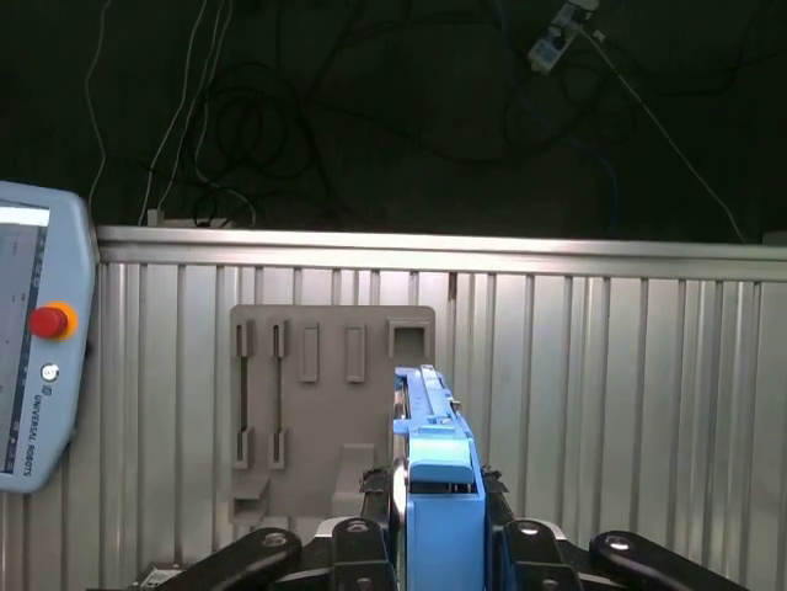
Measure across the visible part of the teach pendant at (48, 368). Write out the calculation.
True span ~ 28.0 cm
Edge pixels: (48, 188), (48, 478)
Span in pixels = 478 - 188 = 290 px
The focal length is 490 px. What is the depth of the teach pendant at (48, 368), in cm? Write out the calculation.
Depth = focal length * true span / span in pixels = 490 * 28.0 / 290 = 47.3 cm
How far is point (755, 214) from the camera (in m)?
1.31
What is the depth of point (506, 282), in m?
0.50
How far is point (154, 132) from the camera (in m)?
1.33
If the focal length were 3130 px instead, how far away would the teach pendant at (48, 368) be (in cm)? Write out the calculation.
Depth = focal length * true span / span in pixels = 3130 * 28.0 / 290 = 302.2 cm
